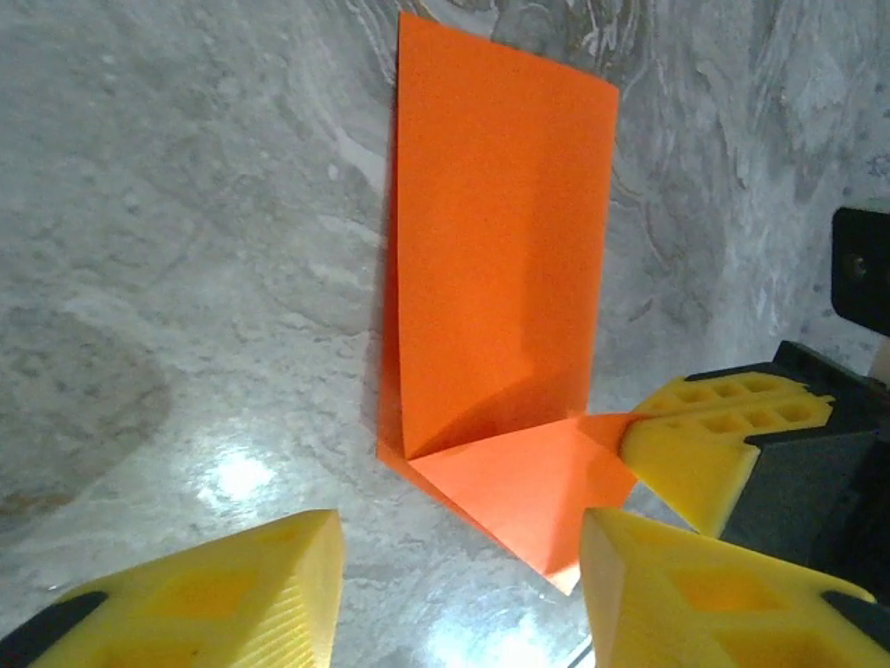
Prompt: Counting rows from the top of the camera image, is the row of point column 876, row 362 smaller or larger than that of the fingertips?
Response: smaller

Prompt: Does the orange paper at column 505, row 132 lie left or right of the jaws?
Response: right

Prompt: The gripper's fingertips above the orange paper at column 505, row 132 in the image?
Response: no

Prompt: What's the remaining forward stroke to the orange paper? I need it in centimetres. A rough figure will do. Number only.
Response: 8

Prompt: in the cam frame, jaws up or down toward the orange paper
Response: up

